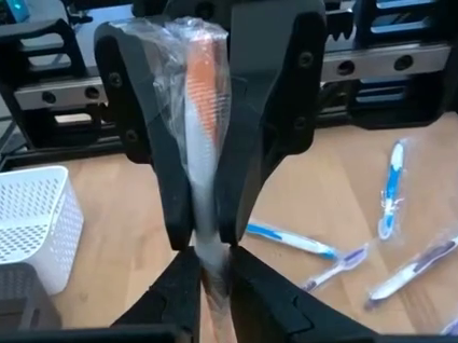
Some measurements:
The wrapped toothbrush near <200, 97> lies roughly 1.9 in from the fingertips.
